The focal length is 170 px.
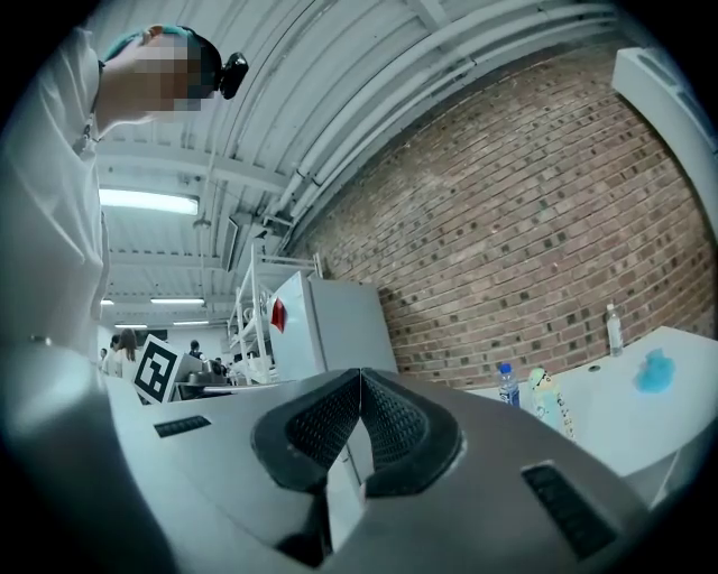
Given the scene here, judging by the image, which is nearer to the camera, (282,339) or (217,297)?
(282,339)

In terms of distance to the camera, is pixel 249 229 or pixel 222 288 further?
pixel 222 288

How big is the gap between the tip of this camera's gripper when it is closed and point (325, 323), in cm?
64.0

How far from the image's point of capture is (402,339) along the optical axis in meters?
1.02

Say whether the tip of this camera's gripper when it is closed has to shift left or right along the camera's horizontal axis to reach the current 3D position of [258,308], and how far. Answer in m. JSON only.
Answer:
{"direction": "left", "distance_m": 0.661}

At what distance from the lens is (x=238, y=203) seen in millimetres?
1674

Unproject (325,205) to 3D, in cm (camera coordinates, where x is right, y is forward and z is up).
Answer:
(-34.0, 165.5, 84.5)

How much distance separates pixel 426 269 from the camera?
0.93m

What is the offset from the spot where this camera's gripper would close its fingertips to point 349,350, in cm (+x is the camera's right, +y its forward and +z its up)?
(-3.6, 65.5, -24.0)

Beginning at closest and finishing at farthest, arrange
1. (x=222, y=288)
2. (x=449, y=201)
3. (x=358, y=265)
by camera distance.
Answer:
(x=449, y=201) < (x=358, y=265) < (x=222, y=288)

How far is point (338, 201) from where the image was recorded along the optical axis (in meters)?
1.51

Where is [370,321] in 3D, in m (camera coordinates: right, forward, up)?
(0.067, 0.945, -0.192)

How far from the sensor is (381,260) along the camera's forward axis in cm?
115.1

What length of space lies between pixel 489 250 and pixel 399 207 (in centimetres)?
61.4

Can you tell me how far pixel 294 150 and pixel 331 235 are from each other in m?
0.93

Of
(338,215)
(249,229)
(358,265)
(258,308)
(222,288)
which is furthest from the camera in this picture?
(222,288)

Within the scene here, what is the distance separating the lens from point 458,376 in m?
0.78

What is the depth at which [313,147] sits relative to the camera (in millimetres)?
1028

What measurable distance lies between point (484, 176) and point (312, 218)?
165.9 cm

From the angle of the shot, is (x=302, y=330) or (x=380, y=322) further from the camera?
(x=380, y=322)

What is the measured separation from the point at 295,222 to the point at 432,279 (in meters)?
1.52

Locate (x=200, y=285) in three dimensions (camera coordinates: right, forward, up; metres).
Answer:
(-3.602, 3.062, 0.042)

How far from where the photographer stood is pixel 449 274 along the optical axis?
841mm

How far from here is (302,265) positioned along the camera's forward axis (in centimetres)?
149.0

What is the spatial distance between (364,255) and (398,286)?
1.254ft

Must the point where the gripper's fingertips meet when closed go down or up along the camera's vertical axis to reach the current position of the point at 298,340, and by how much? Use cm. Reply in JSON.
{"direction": "down", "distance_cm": 17.8}

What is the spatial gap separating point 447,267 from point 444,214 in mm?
298
